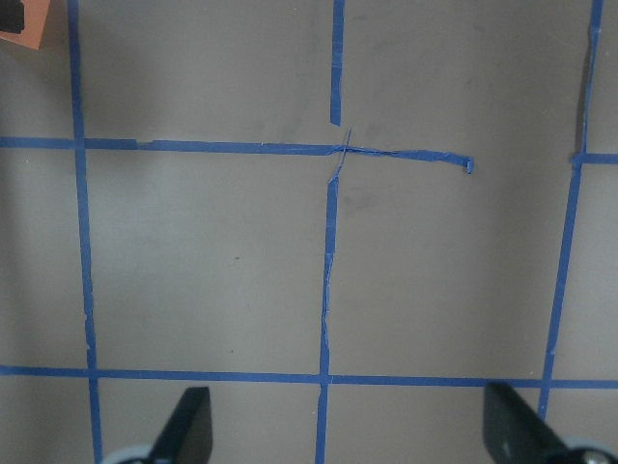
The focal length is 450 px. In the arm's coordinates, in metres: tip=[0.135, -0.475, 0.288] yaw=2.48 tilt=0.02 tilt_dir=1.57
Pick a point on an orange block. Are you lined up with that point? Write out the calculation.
Orange block: pixel (33, 29)
Where the gripper would land: (321, 255)
Offset right in the image ≈ -0.257 m
Offset up in the image ≈ 0.217 m
Image right, in the arm's axes = (cos(yaw), sin(yaw)) = (cos(2.48), sin(2.48)) = (-0.789, 0.614)
Image up, in the arm's axes = (-sin(yaw), cos(yaw)) = (-0.614, -0.789)
Move = offset right × image right + offset up × image up = -0.257 × (-0.789, 0.614) + 0.217 × (-0.614, -0.789) = (0.070, -0.329) m
Target = tip + move = (0.135, -0.475) + (0.070, -0.329) = (0.205, -0.804) m
Length of the move = √(0.070² + (-0.329)²) = 0.336 m
Lined up (within 0.02 m)? 0.336 ≥ 0.02, so no
